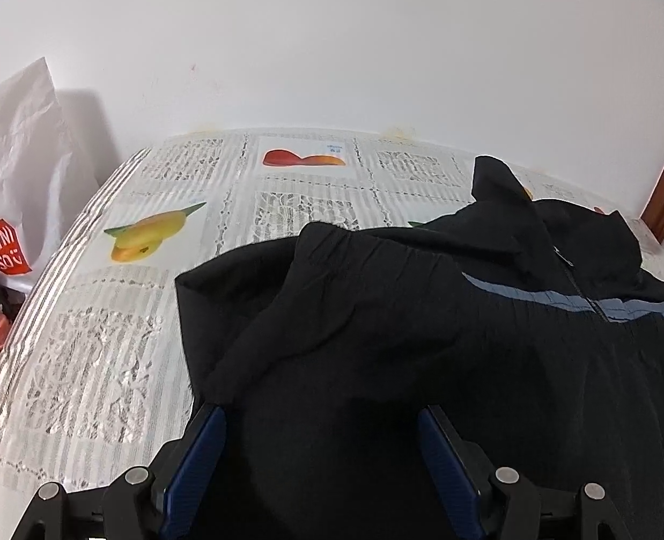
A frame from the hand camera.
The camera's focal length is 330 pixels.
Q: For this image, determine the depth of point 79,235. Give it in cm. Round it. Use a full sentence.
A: The estimated depth of point 79,235 from the camera is 23cm.
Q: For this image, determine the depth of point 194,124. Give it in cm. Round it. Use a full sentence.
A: The estimated depth of point 194,124 from the camera is 39cm.
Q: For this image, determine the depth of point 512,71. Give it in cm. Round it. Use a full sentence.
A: The estimated depth of point 512,71 from the camera is 36cm.
